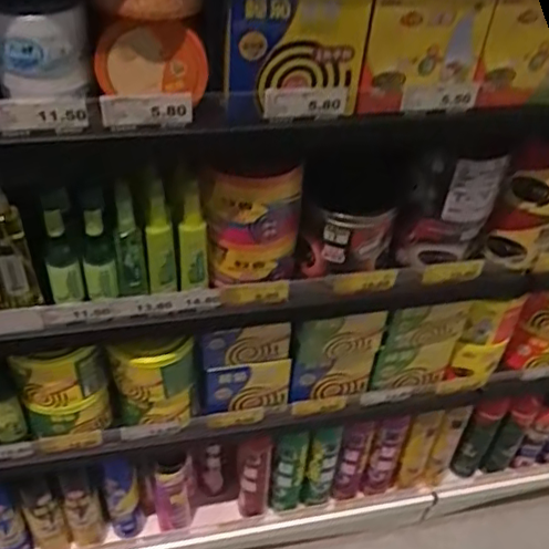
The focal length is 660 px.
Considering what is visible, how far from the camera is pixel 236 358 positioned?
1020 mm

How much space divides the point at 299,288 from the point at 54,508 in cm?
63.1

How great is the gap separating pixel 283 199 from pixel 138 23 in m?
0.28

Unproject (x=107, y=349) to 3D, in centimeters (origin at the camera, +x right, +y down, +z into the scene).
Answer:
(-23.9, 10.8, 95.1)

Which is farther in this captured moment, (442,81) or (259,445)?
(259,445)

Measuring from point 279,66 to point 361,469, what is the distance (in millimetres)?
901

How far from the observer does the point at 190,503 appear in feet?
4.45

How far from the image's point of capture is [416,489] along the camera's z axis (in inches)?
57.52

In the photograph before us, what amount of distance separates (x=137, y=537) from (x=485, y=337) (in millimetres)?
784

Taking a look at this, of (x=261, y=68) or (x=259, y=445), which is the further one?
(x=259, y=445)

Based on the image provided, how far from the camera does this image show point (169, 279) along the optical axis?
0.89 metres

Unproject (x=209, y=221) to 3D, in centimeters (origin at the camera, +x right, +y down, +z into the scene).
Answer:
(-8.4, -6.8, 86.1)

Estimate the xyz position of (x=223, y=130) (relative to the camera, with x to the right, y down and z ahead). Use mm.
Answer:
(-58, -162, 754)

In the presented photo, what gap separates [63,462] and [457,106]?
80.0cm

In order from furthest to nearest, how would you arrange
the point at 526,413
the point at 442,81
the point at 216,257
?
the point at 526,413, the point at 216,257, the point at 442,81

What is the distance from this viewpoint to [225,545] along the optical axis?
1.37m

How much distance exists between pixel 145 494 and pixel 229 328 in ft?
2.00

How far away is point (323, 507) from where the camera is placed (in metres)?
1.41

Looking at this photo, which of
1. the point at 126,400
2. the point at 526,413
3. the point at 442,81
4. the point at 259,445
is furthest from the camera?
the point at 526,413

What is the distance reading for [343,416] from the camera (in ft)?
3.89

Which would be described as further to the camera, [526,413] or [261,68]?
[526,413]

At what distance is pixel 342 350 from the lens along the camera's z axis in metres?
1.06

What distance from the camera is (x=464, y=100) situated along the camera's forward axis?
813 mm
